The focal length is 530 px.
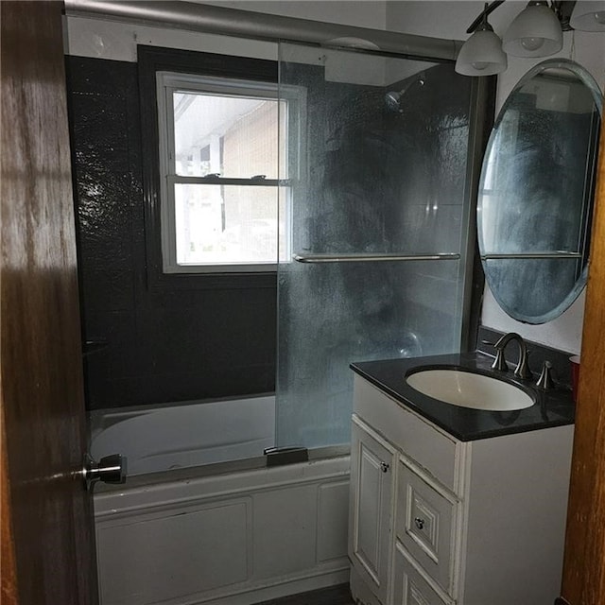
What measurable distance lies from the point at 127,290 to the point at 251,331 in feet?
2.25

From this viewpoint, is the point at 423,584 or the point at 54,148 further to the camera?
the point at 423,584

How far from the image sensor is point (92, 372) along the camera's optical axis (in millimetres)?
2643

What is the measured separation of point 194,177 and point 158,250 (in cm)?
42

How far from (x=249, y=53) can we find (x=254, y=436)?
197cm

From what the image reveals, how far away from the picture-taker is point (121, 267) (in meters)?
2.60

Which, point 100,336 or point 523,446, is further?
point 100,336

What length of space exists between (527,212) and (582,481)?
4.72 feet

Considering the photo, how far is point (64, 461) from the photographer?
73cm

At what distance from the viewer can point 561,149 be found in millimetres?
1720

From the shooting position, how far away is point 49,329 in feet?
2.15

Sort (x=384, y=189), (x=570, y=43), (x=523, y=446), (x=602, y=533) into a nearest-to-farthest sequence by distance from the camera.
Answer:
(x=602, y=533)
(x=523, y=446)
(x=570, y=43)
(x=384, y=189)

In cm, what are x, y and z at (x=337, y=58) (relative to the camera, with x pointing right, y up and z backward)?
(12, 87, -188)

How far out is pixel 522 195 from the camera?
1874mm

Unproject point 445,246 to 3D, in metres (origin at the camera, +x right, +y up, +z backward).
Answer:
(0.58, 0.23, -2.15)

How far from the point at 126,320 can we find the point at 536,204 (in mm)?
1938

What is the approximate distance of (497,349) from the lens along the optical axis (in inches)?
67.6

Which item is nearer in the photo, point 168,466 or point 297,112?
point 297,112

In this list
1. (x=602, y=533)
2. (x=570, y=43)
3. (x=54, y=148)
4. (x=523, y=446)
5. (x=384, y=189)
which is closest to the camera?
(x=602, y=533)

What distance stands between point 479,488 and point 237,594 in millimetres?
1089

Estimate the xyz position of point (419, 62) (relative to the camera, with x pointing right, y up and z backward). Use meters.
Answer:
(0.45, 0.93, -2.04)

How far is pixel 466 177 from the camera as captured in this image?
6.89 feet

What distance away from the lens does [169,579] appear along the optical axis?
182 centimetres
